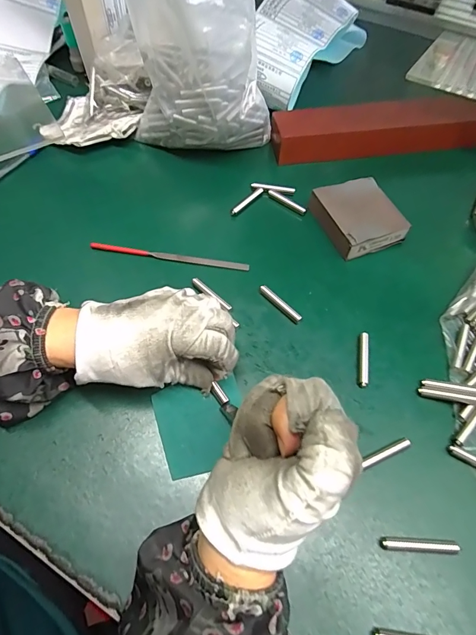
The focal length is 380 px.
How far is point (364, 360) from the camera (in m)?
0.318
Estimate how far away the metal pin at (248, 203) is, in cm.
41.5
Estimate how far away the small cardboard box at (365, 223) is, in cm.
39.0
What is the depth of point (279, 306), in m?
0.344
